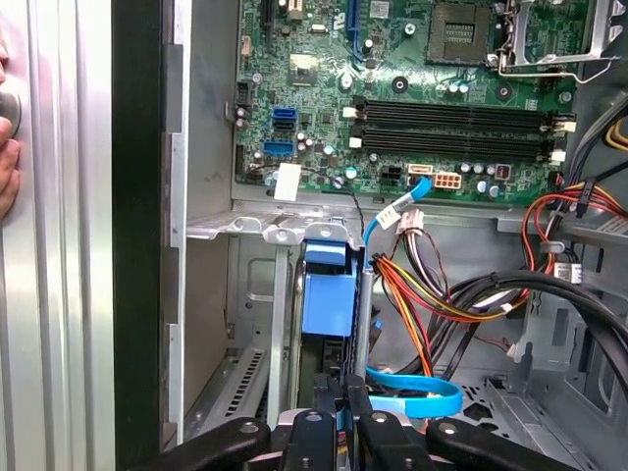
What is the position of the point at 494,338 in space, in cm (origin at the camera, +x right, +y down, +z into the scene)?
(15.2, 8.2, 32.5)

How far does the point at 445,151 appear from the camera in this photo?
0.29 meters

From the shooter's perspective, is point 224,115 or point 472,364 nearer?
point 224,115

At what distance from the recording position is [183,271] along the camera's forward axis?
15.9cm

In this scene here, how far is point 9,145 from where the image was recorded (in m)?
0.32

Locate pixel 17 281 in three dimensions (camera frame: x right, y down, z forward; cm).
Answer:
(-26.6, 3.6, 34.4)

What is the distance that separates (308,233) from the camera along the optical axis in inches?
6.39

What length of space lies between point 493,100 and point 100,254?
344 millimetres

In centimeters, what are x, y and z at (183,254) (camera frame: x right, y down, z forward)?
(-5.3, 0.6, 15.8)

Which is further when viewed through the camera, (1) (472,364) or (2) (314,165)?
(1) (472,364)

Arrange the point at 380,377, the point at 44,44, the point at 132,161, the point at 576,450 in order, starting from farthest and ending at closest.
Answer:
1. the point at 44,44
2. the point at 576,450
3. the point at 380,377
4. the point at 132,161

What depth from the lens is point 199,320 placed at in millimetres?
253

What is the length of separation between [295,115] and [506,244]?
0.20 metres

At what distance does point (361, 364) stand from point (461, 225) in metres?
0.17

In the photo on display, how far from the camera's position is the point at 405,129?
288 mm

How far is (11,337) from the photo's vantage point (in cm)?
35.2

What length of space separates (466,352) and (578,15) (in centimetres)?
26.8

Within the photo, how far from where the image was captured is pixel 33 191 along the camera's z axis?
0.33 metres

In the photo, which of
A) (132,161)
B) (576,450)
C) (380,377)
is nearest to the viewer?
(132,161)

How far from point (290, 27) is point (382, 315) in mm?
236

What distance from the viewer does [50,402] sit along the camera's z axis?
0.36m

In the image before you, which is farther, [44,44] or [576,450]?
[44,44]

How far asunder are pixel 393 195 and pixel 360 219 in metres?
0.03
